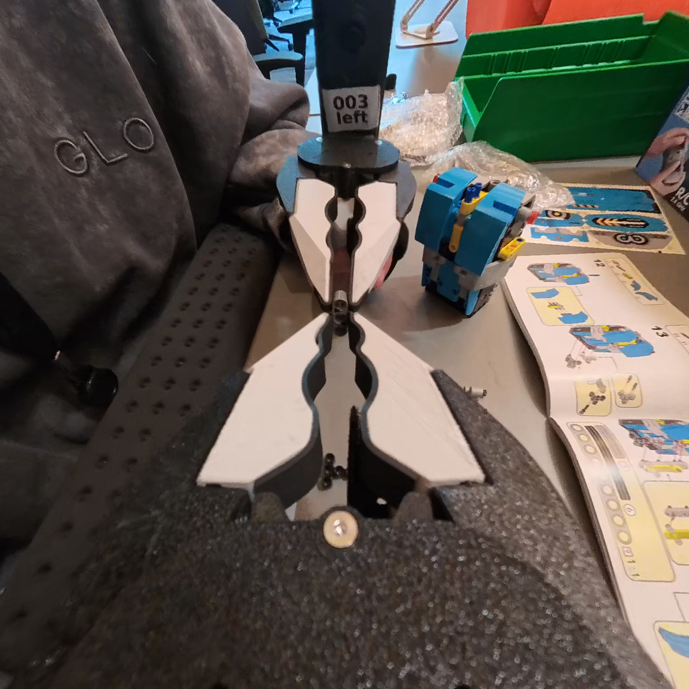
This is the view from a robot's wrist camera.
Operator: Tell me which of pixel x=364, y=273 and pixel x=126, y=197 is more distant from the lens.
Robot: Pixel x=126, y=197
Operator: how far apart pixel x=498, y=321 and pixel x=169, y=197
(in m) Round it.
Robot: 0.33 meters
Operator: Along the viewing direction, how far away is pixel x=88, y=293 in m? Round it.
Robot: 0.23 meters
Operator: If you measured from the camera, would pixel x=36, y=509 or pixel x=169, y=197 be closer?
Robot: Pixel x=36, y=509
Operator: What's the distance to pixel x=498, y=321 from the camera position in m? Round it.
Robot: 0.27 meters
